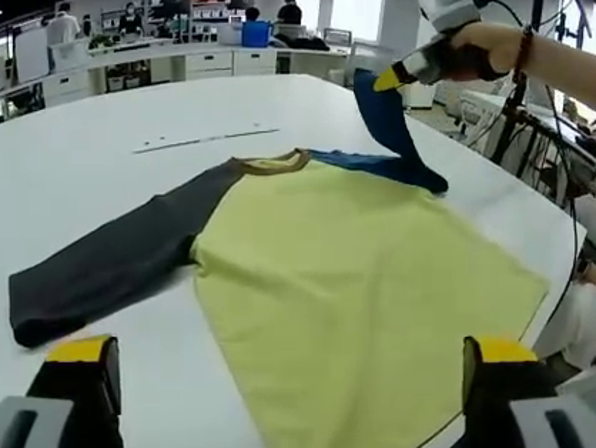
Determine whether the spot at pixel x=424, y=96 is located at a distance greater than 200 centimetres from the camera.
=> Yes
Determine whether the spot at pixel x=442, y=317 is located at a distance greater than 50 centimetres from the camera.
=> No
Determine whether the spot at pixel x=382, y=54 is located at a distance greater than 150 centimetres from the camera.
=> Yes
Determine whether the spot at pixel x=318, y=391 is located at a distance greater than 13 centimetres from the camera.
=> Yes
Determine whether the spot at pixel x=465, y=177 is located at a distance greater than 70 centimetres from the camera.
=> No
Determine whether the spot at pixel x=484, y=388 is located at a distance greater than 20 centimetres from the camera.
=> No
